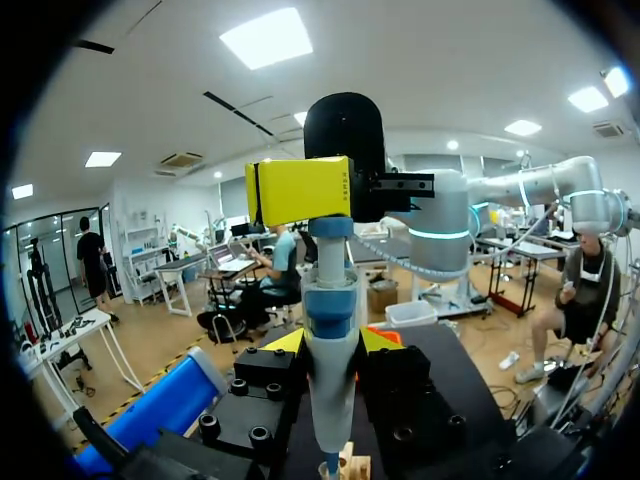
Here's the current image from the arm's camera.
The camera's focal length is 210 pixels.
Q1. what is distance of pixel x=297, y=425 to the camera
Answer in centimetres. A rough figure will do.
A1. Approximately 34 cm.

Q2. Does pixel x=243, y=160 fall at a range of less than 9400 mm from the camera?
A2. Yep.

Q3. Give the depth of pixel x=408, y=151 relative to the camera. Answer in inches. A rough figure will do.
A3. Maybe 178 in.

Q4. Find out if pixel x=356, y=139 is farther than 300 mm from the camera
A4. Nope.

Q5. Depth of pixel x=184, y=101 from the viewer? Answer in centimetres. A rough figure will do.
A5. Around 143 cm.

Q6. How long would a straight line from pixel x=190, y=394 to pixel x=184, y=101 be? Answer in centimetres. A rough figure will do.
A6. About 257 cm apart.

